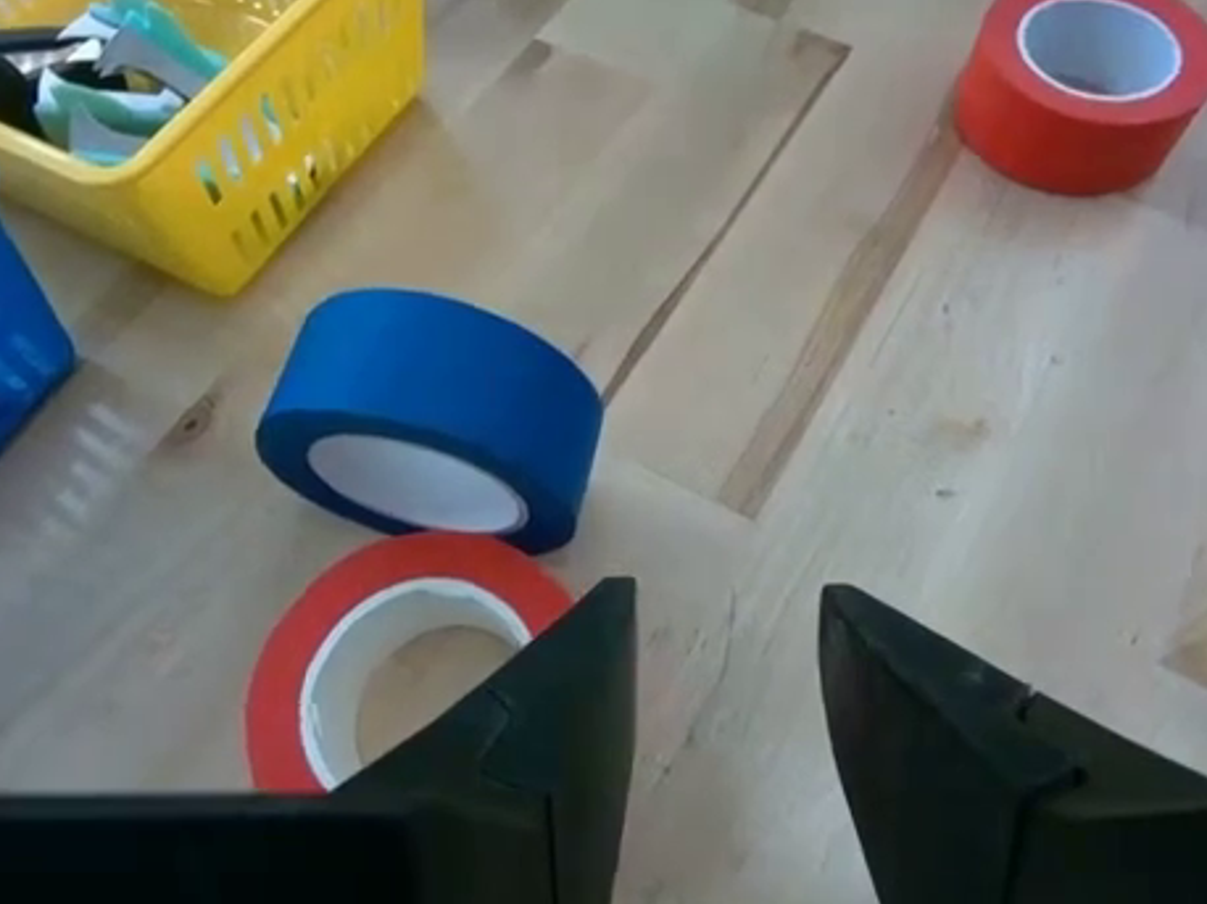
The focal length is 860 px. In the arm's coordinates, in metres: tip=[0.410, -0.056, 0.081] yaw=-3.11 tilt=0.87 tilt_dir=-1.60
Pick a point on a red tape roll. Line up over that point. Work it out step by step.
Red tape roll: at (341, 633)
Going straight down, the gripper lands at: (679, 738)
Gap right in the picture ≈ -0.064 m
Gap up in the picture ≈ 0.013 m
Picture right, in the arm's axes = (cos(yaw), sin(yaw)) = (cos(-3.11), sin(-3.11)) = (-1.000, -0.032)
Picture up, in the arm's axes = (-sin(yaw), cos(yaw)) = (0.032, -1.000)
Move = gap right · picture right + gap up · picture up = -0.064 · (-1.000, -0.032) + 0.013 · (0.032, -1.000) = (0.064, -0.011) m
New position = tip + move = (0.410, -0.056) + (0.064, -0.011) = (0.474, -0.067) m
Length of the move = √(0.064² + (-0.011)²) = 0.065 m
Lined up already (within 0.02 m)? 0.065 ≥ 0.02, so no
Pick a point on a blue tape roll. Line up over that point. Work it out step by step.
Blue tape roll: at (428, 430)
Going straight down, the gripper lands at: (679, 738)
Gap right in the picture ≈ -0.045 m
Gap up in the picture ≈ 0.034 m
Picture right, in the arm's axes = (cos(yaw), sin(yaw)) = (cos(-3.11), sin(-3.11)) = (-1.000, -0.032)
Picture up, in the arm's axes = (-sin(yaw), cos(yaw)) = (0.032, -1.000)
Move = gap right · picture right + gap up · picture up = -0.045 · (-1.000, -0.032) + 0.034 · (0.032, -1.000) = (0.046, -0.033) m
New position = tip + move = (0.410, -0.056) + (0.046, -0.033) = (0.456, -0.089) m
Length of the move = √(0.046² + (-0.033)²) = 0.057 m
Lined up already (within 0.02 m)? 0.057 ≥ 0.02, so no
